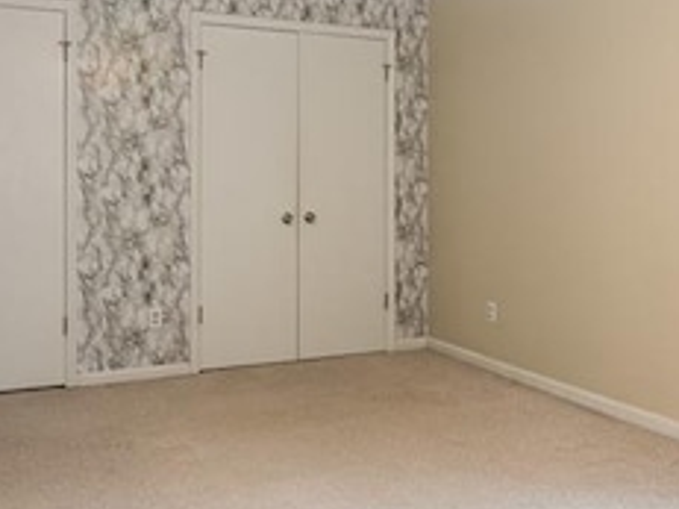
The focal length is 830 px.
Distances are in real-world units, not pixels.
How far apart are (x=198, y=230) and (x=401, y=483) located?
228 centimetres

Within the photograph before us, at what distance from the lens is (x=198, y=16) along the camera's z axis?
4.83m

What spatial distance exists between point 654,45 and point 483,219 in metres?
1.62

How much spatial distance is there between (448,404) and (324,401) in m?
0.63

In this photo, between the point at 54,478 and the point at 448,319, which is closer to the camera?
the point at 54,478

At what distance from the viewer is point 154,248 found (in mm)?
4856

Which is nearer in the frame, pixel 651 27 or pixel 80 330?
pixel 651 27

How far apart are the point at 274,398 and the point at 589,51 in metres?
2.39

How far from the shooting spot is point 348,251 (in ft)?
17.5

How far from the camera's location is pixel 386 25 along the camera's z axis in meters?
5.33

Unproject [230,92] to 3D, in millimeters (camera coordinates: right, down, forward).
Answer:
(-640, -980, 4947)

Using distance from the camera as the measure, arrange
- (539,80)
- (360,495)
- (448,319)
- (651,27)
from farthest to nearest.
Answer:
(448,319) → (539,80) → (651,27) → (360,495)

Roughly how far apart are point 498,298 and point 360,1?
6.84 ft

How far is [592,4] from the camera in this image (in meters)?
3.97

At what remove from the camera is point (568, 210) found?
4220 millimetres

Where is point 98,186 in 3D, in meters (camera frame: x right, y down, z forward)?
(-1.34, -0.39, 4.69)

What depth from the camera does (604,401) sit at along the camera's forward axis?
13.2ft

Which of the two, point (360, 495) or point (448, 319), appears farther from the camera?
point (448, 319)

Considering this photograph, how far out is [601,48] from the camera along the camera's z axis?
12.9 feet

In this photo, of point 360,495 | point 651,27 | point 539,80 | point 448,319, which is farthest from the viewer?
point 448,319

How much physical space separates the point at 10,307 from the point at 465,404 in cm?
247

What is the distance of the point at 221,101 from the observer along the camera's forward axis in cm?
493

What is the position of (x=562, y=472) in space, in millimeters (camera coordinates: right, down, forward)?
(875, 834, 3267)
